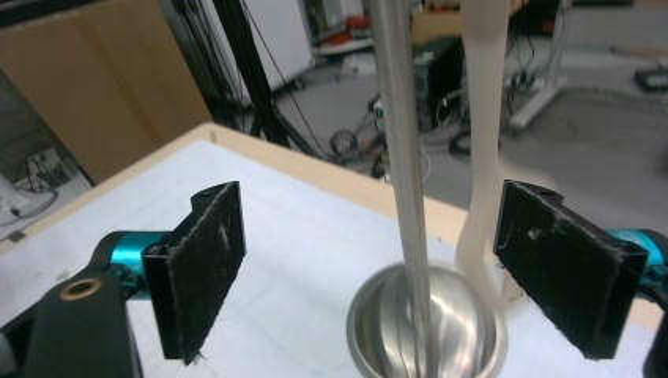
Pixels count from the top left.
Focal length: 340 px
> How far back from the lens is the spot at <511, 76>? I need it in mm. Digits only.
1949
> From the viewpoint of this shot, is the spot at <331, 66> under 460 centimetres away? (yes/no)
Yes.
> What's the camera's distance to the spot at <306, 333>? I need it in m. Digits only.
0.346
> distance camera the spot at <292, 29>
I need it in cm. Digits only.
237.8
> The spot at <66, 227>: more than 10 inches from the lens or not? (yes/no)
Yes.
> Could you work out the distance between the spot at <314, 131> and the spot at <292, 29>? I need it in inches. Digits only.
34.0
